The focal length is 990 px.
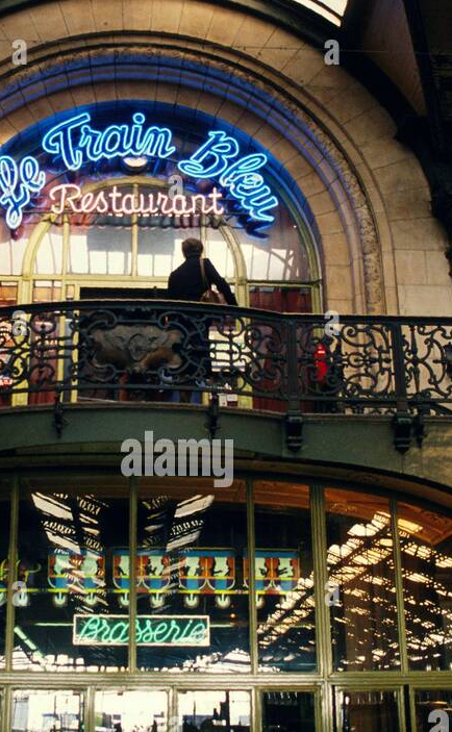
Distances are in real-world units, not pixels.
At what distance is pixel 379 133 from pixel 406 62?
3.24 feet

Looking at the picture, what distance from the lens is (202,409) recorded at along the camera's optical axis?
34.8 ft

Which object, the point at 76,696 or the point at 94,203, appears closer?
the point at 76,696

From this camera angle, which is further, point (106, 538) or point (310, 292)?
point (310, 292)

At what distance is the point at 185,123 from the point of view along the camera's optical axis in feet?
51.7

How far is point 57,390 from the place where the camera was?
34.5ft

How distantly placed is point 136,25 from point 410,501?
835cm

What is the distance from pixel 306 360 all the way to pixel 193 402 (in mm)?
1620

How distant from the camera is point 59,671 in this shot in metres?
11.0

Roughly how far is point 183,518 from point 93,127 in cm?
669

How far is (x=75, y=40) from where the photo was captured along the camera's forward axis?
50.3ft

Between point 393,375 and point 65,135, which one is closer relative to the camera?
point 393,375

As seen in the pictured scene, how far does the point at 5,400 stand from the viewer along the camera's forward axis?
13627mm

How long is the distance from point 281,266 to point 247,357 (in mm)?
4006

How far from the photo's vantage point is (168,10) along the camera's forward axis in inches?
620

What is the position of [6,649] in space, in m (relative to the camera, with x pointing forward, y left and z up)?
(10.96, 2.51, -3.23)

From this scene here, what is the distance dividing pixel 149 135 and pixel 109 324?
17.4 feet

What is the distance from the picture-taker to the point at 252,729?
11.0 m

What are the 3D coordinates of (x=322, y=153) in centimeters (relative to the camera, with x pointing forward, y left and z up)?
(1509, -138, 303)

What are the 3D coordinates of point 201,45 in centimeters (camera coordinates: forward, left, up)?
(1547, 38, 467)

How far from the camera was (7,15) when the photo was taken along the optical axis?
50.9 ft
